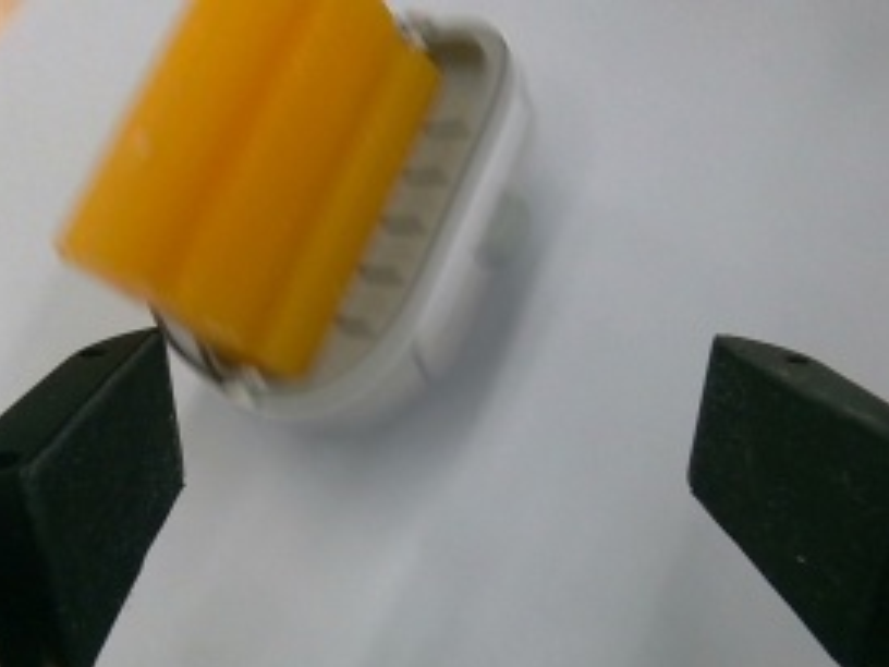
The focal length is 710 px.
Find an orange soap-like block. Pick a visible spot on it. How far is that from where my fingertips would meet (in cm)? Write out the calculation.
Where the fingertips would meet: at (420, 362), depth ≈ 10.8 cm
Orange soap-like block: at (236, 194), depth ≈ 17.9 cm
Forward = object depth − fingertip depth = 17.9 − 10.8 = 7.1 cm
Right of the fingertips ≈ -4.3 cm
Down from the fingertips ≈ -4.5 cm
Distance = √(forward² + right² + down²) = √(7.1² + (-4.3)² + (-4.5)²) = 9.4 cm
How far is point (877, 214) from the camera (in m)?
0.228
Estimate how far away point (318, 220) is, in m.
0.192
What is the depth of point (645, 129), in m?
0.246
